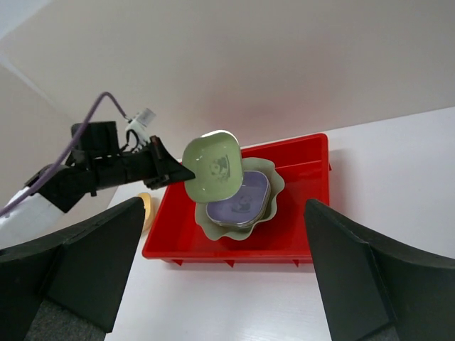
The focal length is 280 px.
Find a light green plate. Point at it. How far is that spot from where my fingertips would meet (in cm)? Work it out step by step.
Where the fingertips would meet: pixel (222, 204), depth ≈ 14.9 cm
Light green plate: pixel (212, 155), depth ≈ 61.2 cm
Forward = object depth − fingertip depth = 61.2 − 14.9 = 46.3 cm
Right of the fingertips ≈ -4.1 cm
Down from the fingertips ≈ -4.7 cm
Distance = √(forward² + right² + down²) = √(46.3² + (-4.1)² + (-4.7)²) = 46.7 cm
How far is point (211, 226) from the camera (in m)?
0.636
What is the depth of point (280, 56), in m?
0.597
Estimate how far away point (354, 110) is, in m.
0.668
